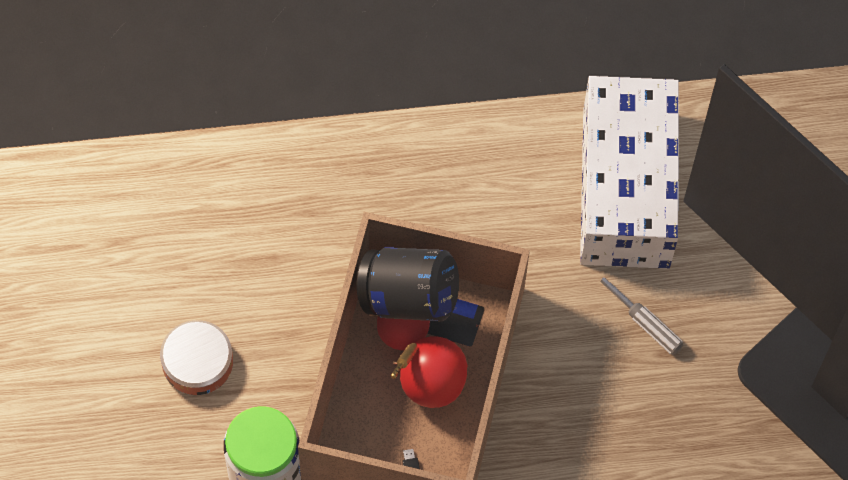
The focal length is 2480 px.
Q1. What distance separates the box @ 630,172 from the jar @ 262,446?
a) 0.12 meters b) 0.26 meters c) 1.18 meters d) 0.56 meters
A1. d

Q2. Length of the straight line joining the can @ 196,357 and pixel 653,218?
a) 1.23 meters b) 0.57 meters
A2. b

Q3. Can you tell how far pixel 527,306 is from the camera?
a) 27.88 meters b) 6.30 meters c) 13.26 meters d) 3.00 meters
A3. d

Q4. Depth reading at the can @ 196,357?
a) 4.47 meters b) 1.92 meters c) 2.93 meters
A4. c

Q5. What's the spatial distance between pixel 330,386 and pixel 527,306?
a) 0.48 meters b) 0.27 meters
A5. b

